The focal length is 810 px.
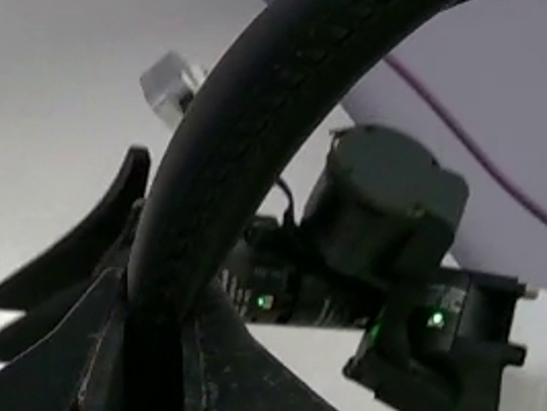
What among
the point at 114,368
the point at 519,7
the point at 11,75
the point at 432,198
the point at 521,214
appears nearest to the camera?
the point at 114,368

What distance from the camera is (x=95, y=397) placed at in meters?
0.085

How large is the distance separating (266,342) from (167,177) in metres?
0.615

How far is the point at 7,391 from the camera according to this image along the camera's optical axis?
86 mm

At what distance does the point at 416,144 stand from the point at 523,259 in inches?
20.57

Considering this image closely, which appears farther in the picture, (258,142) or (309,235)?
(309,235)

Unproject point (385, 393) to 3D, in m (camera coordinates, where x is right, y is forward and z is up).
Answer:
(0.057, 0.428, -0.098)

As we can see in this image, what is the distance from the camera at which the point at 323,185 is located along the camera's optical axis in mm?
395

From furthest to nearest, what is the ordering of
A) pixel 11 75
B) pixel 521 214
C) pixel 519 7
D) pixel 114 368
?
pixel 521 214 > pixel 519 7 > pixel 11 75 > pixel 114 368

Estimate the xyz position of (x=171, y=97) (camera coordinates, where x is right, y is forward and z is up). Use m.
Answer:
(-0.049, 0.380, 0.051)

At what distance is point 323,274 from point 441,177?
0.252 feet

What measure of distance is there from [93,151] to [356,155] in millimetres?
384

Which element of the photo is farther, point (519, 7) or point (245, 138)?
point (519, 7)

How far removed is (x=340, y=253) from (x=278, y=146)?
0.294 metres

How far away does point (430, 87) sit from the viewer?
900 millimetres

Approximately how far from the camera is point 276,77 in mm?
108

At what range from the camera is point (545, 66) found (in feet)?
2.677

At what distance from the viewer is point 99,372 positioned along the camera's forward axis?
93 millimetres

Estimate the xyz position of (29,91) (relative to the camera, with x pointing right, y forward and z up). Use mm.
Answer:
(-222, 713, 104)

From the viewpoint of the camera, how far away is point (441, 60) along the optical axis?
0.884 metres

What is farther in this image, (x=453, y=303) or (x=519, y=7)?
(x=519, y=7)

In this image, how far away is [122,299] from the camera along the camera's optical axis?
0.122m

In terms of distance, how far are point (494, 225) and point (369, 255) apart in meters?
0.532
